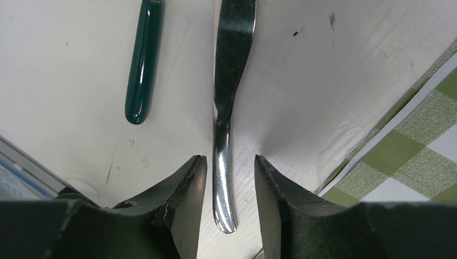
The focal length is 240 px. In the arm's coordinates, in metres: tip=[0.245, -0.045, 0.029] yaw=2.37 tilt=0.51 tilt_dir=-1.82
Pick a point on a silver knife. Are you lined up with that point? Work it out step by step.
Silver knife: pixel (234, 28)
Where the gripper would land: (235, 150)
Gap right in the image ≈ 0.000 m
Gap up in the image ≈ 0.077 m
Image right, in the arm's axes = (cos(yaw), sin(yaw)) = (cos(2.37), sin(2.37)) = (-0.717, 0.697)
Image up, in the arm's axes = (-sin(yaw), cos(yaw)) = (-0.697, -0.717)
Move = gap right × image right + gap up × image up = 0.000 × (-0.717, 0.697) + 0.077 × (-0.697, -0.717) = (-0.054, -0.055) m
Goal = tip + move = (0.245, -0.045) + (-0.054, -0.055) = (0.191, -0.100) m
Length of the move = √((-0.054)² + (-0.055)²) = 0.077 m
Lined up (within 0.02 m)? 0.077 ≥ 0.02, so no
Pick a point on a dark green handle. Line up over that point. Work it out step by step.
Dark green handle: pixel (142, 68)
Where the gripper would land: (235, 150)
Gap right in the image ≈ -0.060 m
Gap up in the image ≈ 0.053 m
Image right, in the arm's axes = (cos(yaw), sin(yaw)) = (cos(2.37), sin(2.37)) = (-0.717, 0.697)
Image up, in the arm's axes = (-sin(yaw), cos(yaw)) = (-0.697, -0.717)
Move = gap right × image right + gap up × image up = -0.060 × (-0.717, 0.697) + 0.053 × (-0.697, -0.717) = (0.006, -0.080) m
Goal = tip + move = (0.245, -0.045) + (0.006, -0.080) = (0.251, -0.125) m
Length of the move = √(0.006² + (-0.080)²) = 0.080 m
Lined up to begin with (within 0.02 m)? 0.080 ≥ 0.02, so no
